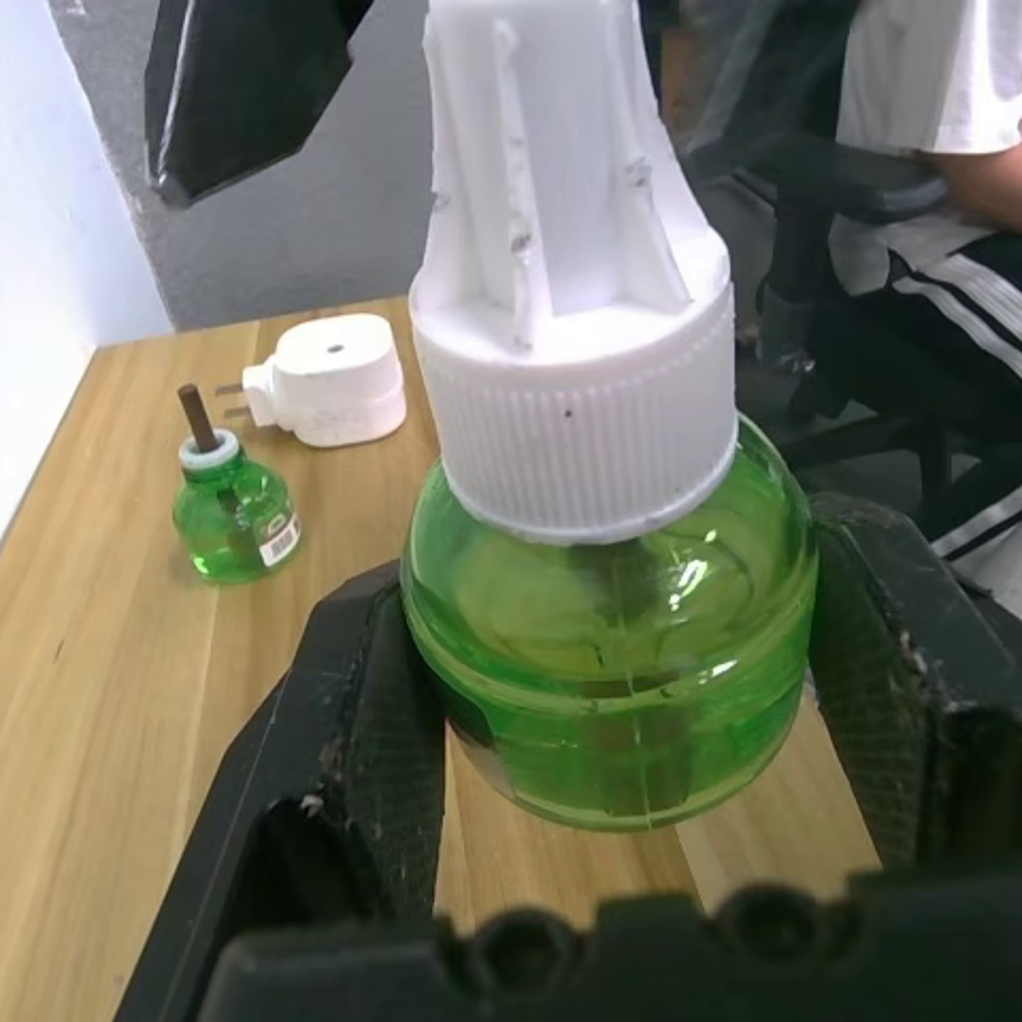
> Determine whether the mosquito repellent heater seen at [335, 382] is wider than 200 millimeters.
Nope.
